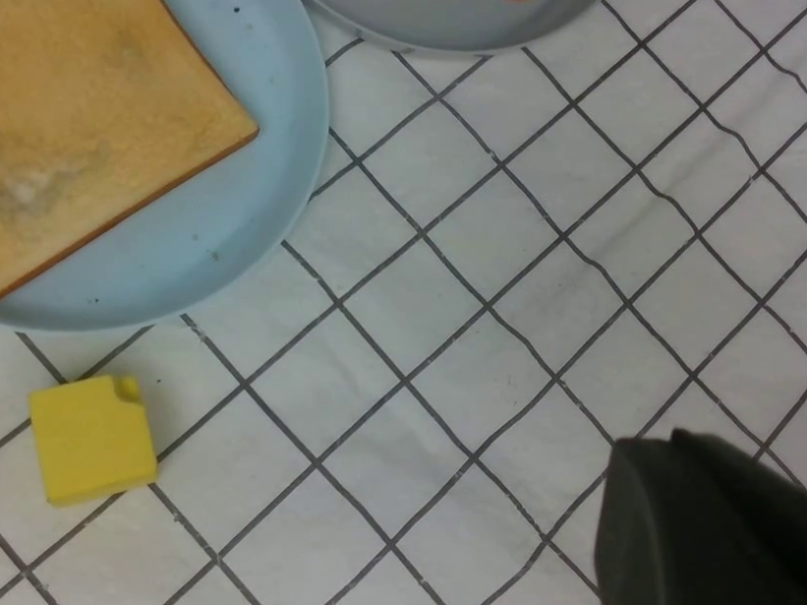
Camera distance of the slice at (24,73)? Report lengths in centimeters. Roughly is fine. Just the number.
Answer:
32
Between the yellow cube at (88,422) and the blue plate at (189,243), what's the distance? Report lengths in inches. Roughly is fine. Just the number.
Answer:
3
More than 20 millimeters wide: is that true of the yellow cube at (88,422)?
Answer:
yes
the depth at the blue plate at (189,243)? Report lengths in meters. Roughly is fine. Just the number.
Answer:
0.34
